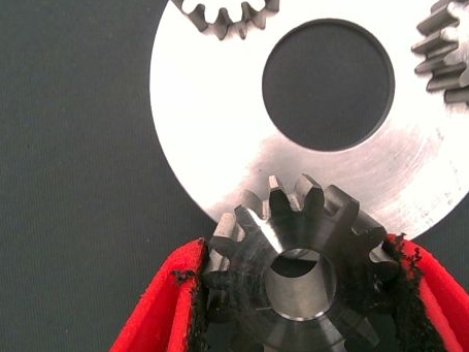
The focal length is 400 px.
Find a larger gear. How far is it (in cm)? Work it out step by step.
Position in the image: (306, 233)
Endpoints: (210, 249), (387, 307)
Size in pixels = sqrt((387 - 210)^2 + (307 - 249)^2) = 186 px
Real size: about 4.0 cm
Distance = focal length * real size / size in pixels = 400 * 4.0 / 186 = 8.6 cm
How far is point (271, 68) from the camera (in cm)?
16.1
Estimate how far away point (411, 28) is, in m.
0.154
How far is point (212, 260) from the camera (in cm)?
8.7
